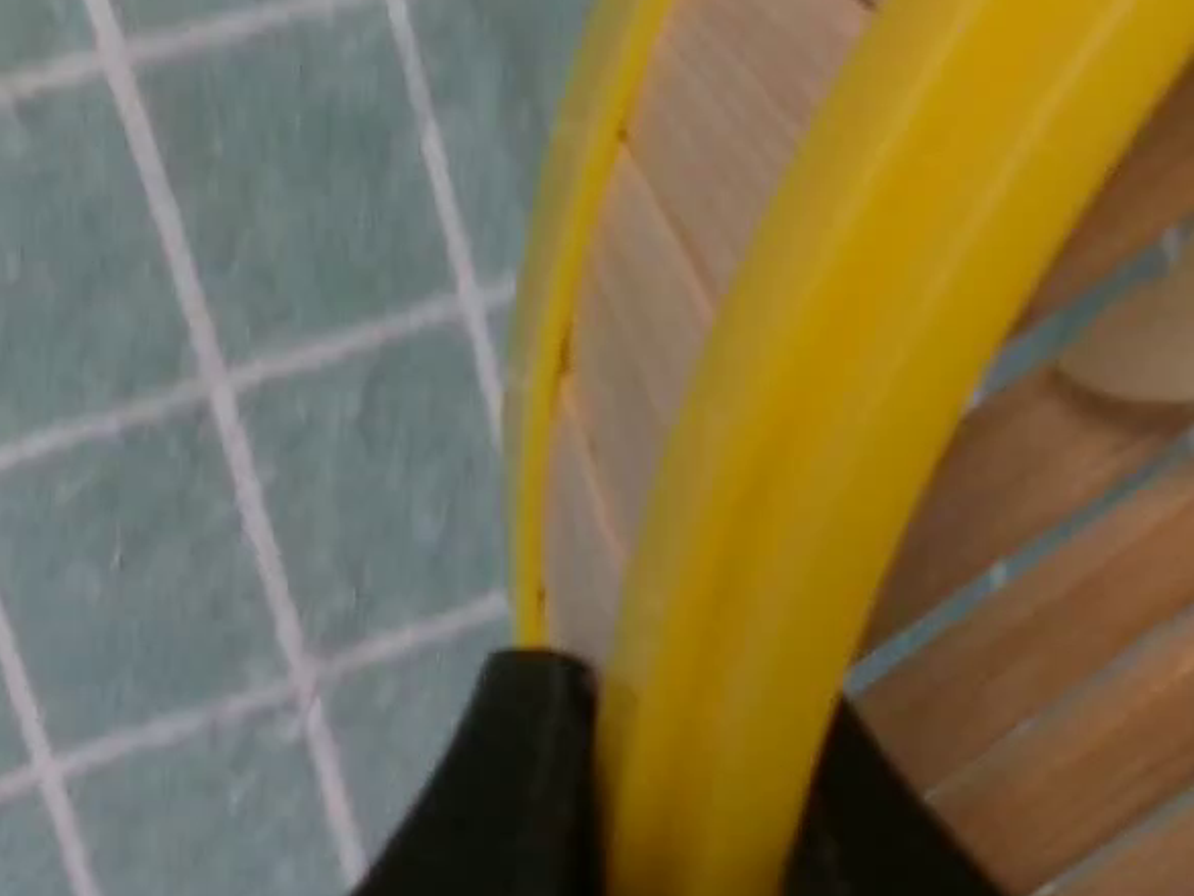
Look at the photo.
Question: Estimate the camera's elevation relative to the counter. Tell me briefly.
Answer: The camera is at 26.5 cm.

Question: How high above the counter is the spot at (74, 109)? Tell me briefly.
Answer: It's 0.0 cm up.

